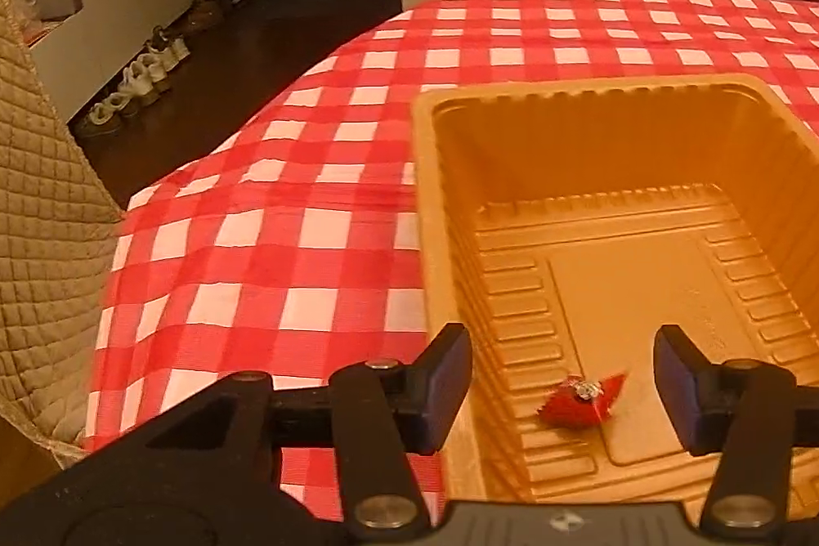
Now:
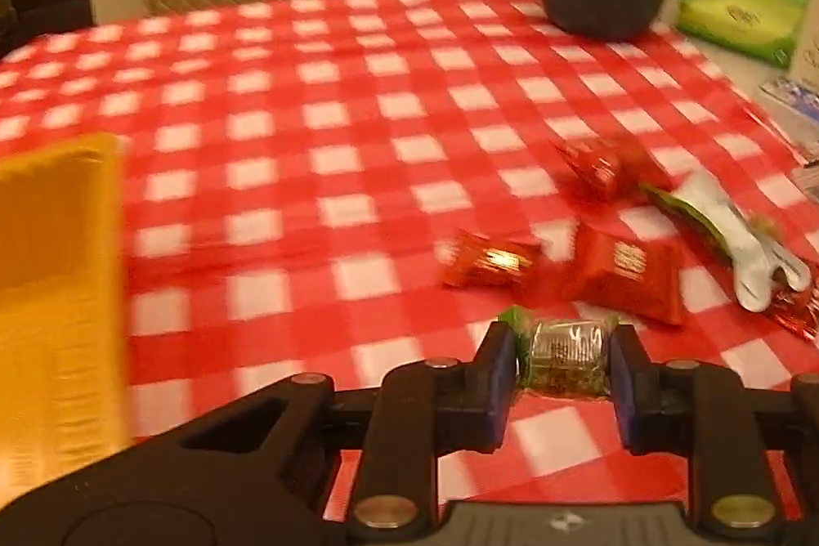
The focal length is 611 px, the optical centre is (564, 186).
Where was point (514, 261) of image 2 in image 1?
out of view
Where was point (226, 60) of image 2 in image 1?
[708, 37]
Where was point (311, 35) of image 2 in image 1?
[764, 29]
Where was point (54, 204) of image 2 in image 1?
[696, 122]
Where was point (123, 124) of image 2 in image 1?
[648, 73]
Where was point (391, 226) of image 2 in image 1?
out of view
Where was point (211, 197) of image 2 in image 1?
hidden
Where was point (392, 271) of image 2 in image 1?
out of view
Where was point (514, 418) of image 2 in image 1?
out of view
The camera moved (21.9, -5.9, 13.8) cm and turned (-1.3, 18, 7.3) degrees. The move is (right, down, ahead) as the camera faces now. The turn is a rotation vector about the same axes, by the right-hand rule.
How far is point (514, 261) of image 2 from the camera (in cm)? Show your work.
Match in image 1: out of view, so can't triangulate
Estimated depth ~ 29.5 cm
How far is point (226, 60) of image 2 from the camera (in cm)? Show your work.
Match in image 1: (708, 37)
Lens distortion: too large to triangulate
Estimated depth ~ 44.4 cm
